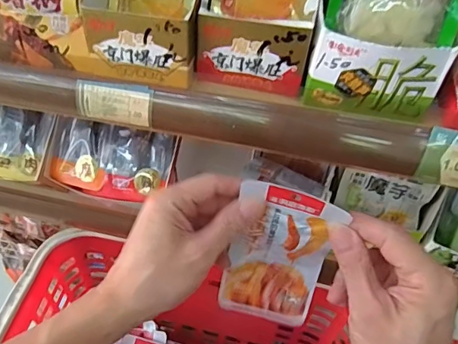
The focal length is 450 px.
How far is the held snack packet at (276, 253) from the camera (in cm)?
36.0
